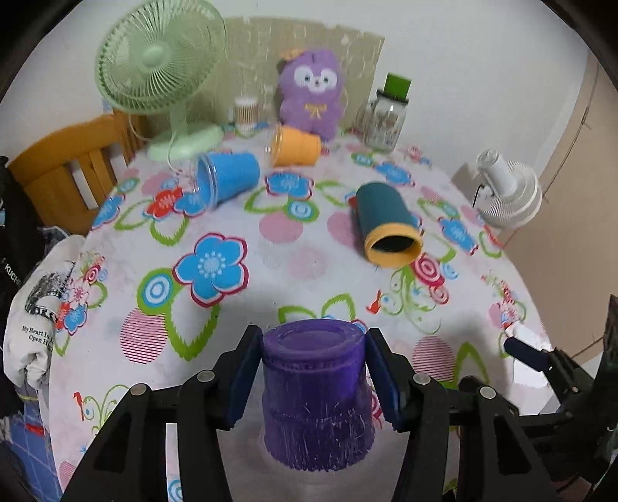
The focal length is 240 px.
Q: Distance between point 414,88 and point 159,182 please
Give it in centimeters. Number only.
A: 65.2
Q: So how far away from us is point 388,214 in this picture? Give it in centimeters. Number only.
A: 24.5
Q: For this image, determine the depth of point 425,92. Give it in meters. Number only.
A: 0.469
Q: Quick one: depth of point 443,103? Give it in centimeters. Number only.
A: 49.6
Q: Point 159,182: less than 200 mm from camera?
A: No
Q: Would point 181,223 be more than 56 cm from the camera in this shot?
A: No
